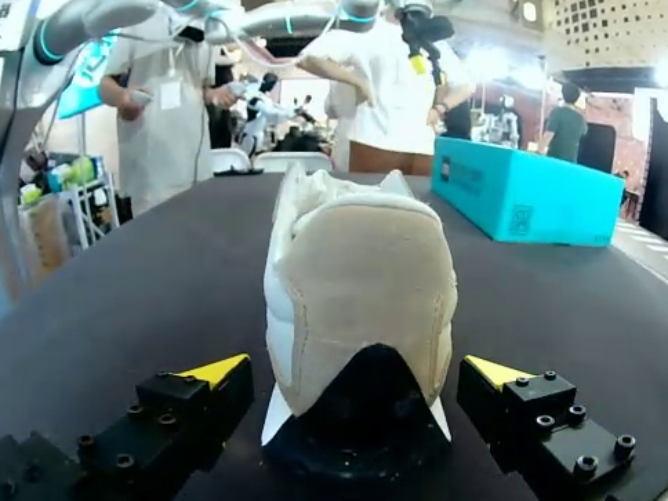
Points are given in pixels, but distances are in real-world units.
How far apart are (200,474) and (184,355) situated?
0.09m

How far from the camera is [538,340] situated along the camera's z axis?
0.19 m

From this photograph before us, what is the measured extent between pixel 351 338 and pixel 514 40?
6.61 metres

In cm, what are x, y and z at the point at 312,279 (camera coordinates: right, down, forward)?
(-0.7, 0.9, 9.1)

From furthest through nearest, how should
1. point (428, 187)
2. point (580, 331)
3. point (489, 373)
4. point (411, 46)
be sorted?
point (428, 187) → point (411, 46) → point (580, 331) → point (489, 373)

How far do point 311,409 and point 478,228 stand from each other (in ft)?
1.43

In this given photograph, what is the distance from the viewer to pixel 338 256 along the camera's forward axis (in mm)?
88

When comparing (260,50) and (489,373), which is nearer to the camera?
(489,373)

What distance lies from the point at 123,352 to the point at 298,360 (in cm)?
17.3

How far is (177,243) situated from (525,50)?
6592 mm

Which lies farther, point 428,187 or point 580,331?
point 428,187

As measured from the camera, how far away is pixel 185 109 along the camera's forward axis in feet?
2.75

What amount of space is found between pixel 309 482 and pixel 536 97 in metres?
6.48

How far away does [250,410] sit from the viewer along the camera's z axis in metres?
0.14

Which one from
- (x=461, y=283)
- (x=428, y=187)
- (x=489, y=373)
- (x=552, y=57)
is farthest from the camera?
(x=552, y=57)

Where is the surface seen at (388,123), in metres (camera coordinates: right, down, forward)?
(0.205, -0.496, 1.042)

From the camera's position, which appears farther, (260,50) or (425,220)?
(260,50)

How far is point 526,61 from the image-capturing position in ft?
12.79

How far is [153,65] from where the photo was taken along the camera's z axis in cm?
68.6

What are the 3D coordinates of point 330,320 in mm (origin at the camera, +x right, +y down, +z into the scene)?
(-1, 22, 88)

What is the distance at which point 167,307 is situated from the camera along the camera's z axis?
0.23 m

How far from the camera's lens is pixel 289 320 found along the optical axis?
0.314 ft

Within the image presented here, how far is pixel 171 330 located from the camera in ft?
0.66
